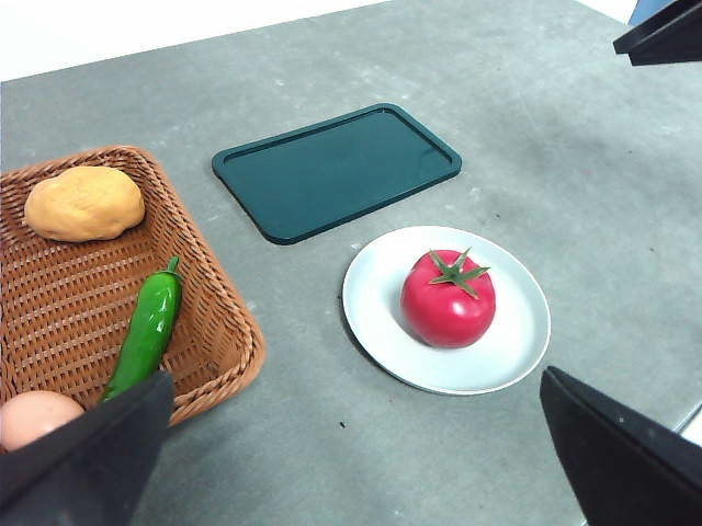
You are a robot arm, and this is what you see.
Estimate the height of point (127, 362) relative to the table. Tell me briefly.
Measured up from the table, point (127, 362) is at 37 millimetres.
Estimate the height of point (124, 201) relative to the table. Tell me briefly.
Measured up from the table, point (124, 201) is at 55 millimetres.
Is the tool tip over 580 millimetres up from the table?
No
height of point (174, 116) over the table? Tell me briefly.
Relative to the table, the height of point (174, 116) is 0 millimetres.
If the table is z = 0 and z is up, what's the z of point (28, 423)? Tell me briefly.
Relative to the table, the height of point (28, 423) is 48 millimetres.
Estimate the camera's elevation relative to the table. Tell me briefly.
The camera is 369 millimetres above the table.
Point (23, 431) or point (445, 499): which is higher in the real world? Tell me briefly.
The one that's higher is point (23, 431).
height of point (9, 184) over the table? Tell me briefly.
Point (9, 184) is 58 millimetres above the table.
